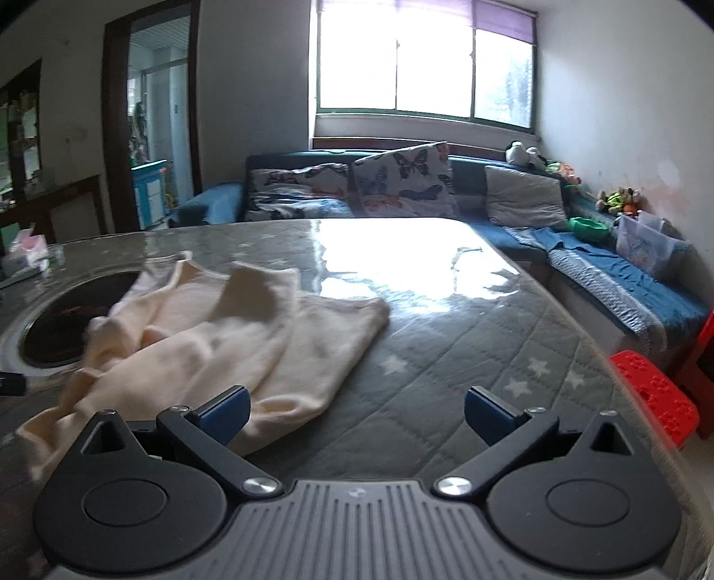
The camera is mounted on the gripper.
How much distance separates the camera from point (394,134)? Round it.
roughly 248 centimeters

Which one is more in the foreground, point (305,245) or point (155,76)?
point (305,245)

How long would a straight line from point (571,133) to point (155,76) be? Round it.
roughly 470 centimeters

